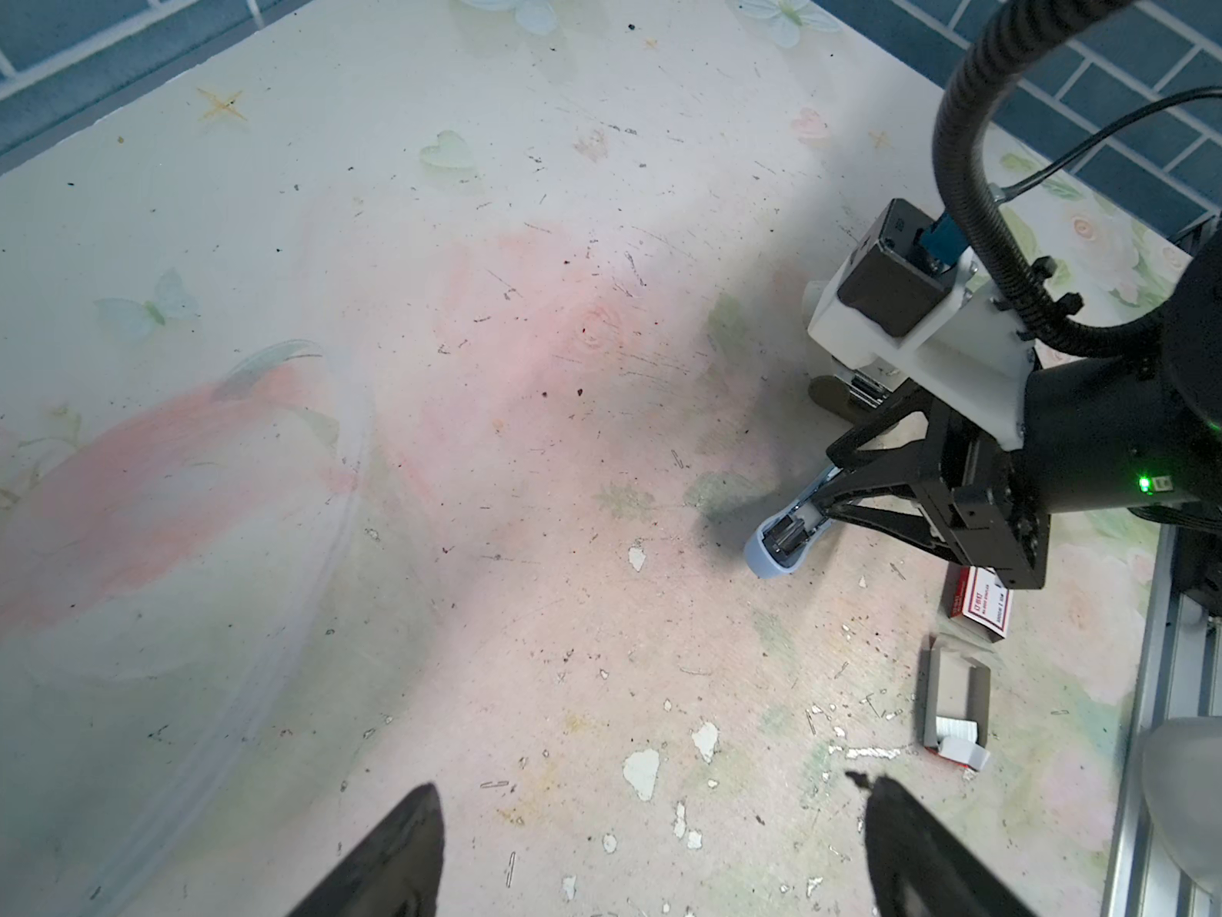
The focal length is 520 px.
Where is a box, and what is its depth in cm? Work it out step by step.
Pixel: (980, 610)
Edge pixels: (953, 595), (1010, 607)
Size in the image = √((1010 − 953)² + (607 − 595)²) = 58 px
Actual size ≈ 3.5 cm
Distance from the camera = focal length × actual size ÷ size in the image = 520 × 3.5 ÷ 58 = 31.4 cm
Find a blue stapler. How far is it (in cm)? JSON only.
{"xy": [776, 552], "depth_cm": 27.7}
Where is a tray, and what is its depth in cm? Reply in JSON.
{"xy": [957, 702], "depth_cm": 29.9}
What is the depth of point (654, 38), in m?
0.43
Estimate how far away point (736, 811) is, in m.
0.26
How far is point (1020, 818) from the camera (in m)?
0.28
